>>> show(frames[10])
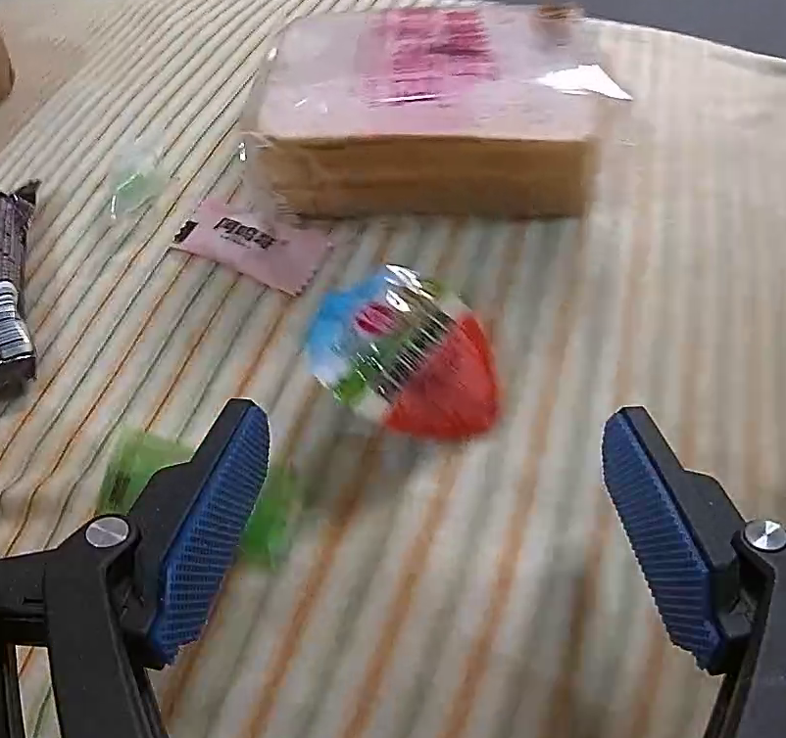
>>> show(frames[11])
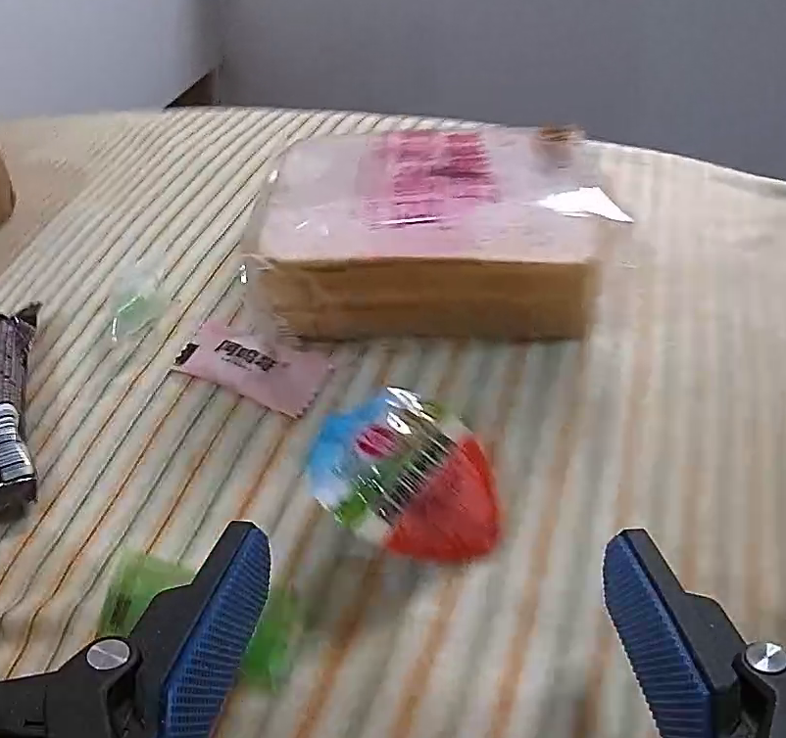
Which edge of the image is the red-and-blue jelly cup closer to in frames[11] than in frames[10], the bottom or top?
bottom
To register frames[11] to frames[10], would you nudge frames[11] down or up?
up
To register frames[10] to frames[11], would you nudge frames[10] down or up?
down
